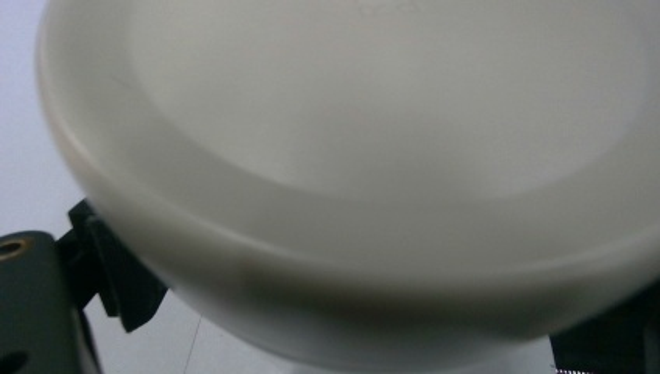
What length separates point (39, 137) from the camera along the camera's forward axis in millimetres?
251

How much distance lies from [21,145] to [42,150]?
0.055 ft

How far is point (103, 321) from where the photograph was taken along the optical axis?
18.7 cm

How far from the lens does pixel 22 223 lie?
0.21 m

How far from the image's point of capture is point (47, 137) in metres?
0.25

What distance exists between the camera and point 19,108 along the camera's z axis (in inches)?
10.41

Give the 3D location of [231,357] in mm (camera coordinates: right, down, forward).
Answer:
(-54, 92, 182)

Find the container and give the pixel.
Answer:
[351, 156]

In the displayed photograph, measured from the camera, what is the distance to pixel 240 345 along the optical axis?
0.19 m

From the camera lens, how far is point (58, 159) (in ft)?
0.79

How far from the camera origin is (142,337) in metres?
0.18

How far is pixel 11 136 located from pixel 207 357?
0.23 metres

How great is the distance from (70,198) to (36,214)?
21 millimetres

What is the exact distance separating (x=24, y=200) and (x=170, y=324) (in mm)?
137

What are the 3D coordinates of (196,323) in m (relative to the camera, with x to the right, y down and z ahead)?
(-0.075, 0.077, 0.190)
